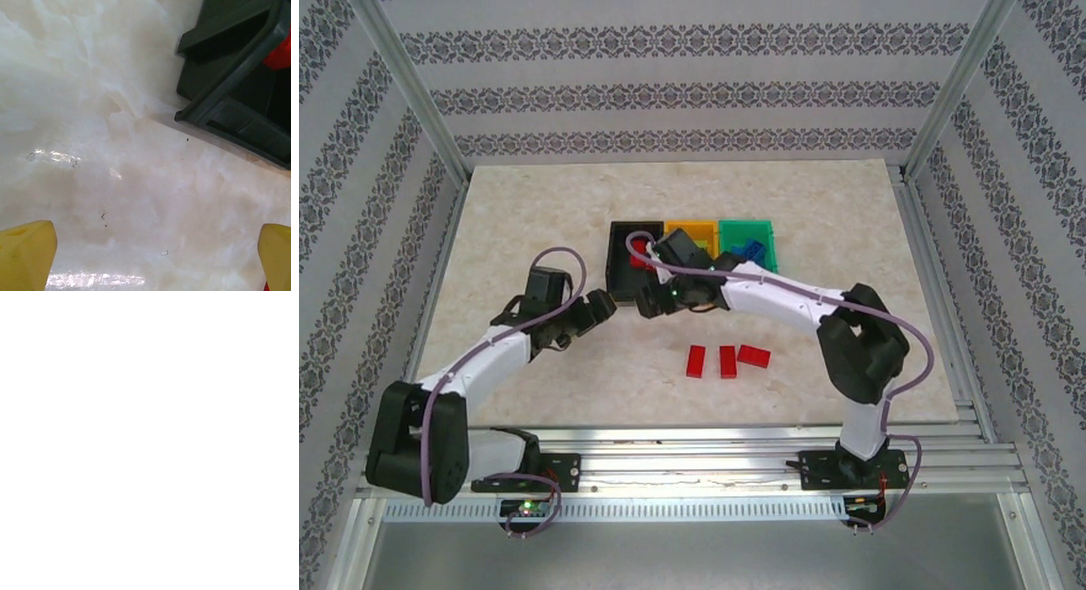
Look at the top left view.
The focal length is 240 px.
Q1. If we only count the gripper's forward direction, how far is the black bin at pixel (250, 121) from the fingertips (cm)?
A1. The black bin at pixel (250, 121) is 7 centimetres ahead.

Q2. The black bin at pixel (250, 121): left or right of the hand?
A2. It's right for the black bin at pixel (250, 121).

